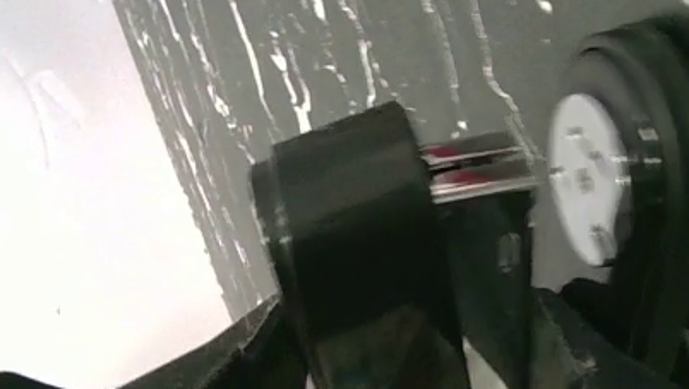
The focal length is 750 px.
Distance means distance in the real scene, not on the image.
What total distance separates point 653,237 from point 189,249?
0.618 m

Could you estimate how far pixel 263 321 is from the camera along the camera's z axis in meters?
0.125

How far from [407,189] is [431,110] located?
85mm

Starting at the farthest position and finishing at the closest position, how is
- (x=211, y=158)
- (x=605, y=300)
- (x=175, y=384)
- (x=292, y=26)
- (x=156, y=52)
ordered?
1. (x=156, y=52)
2. (x=211, y=158)
3. (x=292, y=26)
4. (x=605, y=300)
5. (x=175, y=384)

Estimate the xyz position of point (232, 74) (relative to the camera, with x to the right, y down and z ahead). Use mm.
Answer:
(-51, -56, 363)

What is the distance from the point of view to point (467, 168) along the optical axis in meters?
0.117

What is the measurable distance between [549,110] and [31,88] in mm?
595

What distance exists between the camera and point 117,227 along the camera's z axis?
26.70 inches

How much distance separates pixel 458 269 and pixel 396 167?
0.074 feet

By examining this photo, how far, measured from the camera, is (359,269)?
0.368ft

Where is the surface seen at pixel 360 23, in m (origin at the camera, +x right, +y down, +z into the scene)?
(0.005, -0.048, 0.212)

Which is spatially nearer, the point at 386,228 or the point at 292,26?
the point at 386,228

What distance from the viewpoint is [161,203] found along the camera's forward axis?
689 millimetres

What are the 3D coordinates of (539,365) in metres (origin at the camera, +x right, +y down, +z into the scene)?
(0.032, 0.028, 0.118)

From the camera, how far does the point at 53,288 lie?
66.2 cm

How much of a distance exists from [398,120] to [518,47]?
0.148ft

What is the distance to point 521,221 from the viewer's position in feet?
0.389

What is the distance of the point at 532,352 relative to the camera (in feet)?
0.416

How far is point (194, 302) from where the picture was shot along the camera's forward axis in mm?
697

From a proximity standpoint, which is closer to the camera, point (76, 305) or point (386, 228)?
point (386, 228)

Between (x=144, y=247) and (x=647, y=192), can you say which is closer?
(x=647, y=192)

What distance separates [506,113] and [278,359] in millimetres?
73

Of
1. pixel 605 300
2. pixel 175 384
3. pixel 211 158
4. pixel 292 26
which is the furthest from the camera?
pixel 211 158
